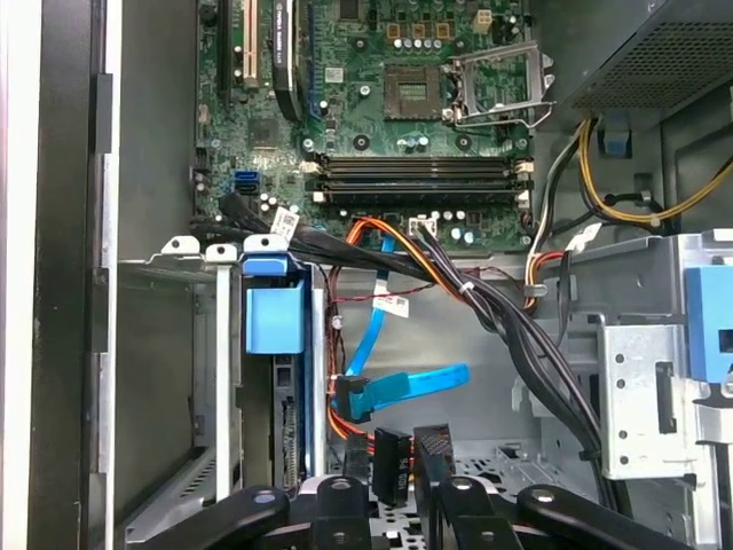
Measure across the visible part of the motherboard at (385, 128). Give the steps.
Actual span ≈ 24.4 cm
Edges: (197, 128), (530, 128)
Apparent span = 530 - 197 = 333 px
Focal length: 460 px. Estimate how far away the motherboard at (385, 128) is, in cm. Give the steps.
Depth = focal length * actual span / apparent span = 460 * 24.4 / 333 = 33.7 cm
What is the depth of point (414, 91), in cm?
33.5
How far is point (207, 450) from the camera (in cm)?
29.9
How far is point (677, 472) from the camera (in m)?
0.180
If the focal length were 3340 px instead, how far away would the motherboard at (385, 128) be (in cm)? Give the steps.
Depth = focal length * actual span / apparent span = 3340 * 24.4 / 333 = 244.7 cm
